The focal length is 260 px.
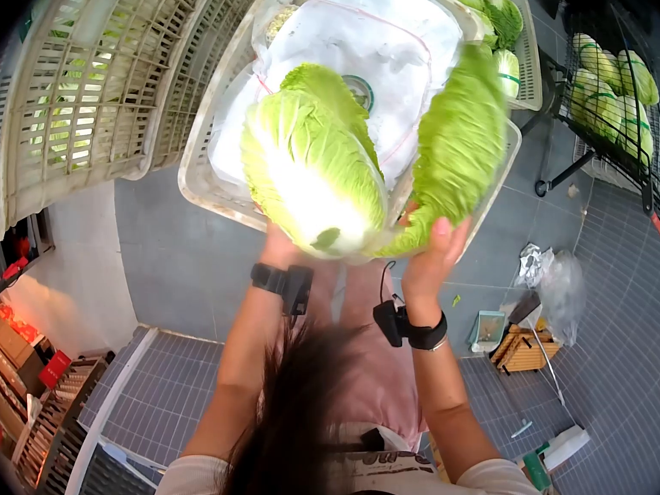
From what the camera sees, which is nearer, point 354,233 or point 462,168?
point 462,168

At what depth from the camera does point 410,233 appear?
237 mm

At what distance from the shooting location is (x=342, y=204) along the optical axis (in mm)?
251

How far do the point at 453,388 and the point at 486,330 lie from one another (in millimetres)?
1630

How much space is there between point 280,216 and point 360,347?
1.112 ft

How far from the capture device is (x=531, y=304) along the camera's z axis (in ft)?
4.486

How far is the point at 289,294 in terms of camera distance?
35.3 centimetres

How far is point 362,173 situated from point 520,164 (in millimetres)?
1464

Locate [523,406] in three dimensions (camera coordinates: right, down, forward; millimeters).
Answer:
(1316, 1083, 1176)

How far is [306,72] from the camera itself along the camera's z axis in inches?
11.98

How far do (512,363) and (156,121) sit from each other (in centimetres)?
234.0

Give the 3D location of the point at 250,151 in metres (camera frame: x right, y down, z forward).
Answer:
(-0.087, -0.105, 0.265)

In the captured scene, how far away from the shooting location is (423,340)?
297 mm

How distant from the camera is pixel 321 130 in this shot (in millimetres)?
234

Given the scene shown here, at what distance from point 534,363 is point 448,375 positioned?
2.003 meters

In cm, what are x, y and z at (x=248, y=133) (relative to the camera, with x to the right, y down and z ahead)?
(-9.1, -12.6, 26.1)

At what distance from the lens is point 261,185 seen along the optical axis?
27.3cm

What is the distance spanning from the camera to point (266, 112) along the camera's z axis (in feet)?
0.794

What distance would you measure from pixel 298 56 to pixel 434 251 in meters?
0.411
